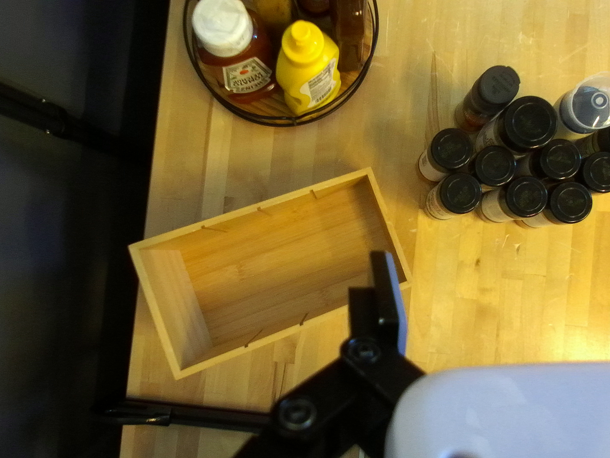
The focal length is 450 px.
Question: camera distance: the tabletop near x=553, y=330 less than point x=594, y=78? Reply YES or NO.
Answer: NO

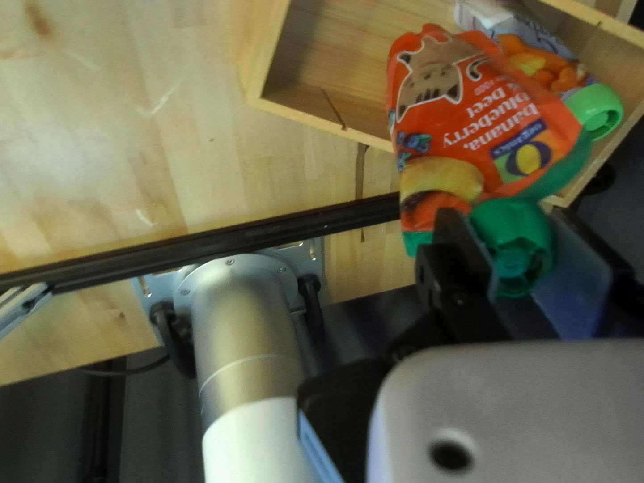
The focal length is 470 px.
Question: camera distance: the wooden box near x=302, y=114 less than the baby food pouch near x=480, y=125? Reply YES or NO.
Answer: NO

